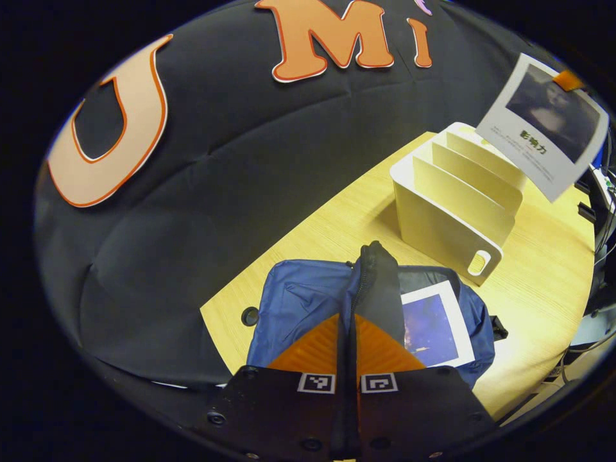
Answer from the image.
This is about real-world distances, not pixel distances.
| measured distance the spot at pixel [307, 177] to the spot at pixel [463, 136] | 413 mm. |
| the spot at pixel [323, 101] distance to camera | 349 mm. |
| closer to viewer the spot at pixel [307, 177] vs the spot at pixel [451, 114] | The spot at pixel [307, 177]. |
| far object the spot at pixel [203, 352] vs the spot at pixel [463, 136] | The spot at pixel [203, 352]. |
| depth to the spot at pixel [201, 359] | 433 mm. |
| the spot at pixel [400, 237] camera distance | 429 mm. |
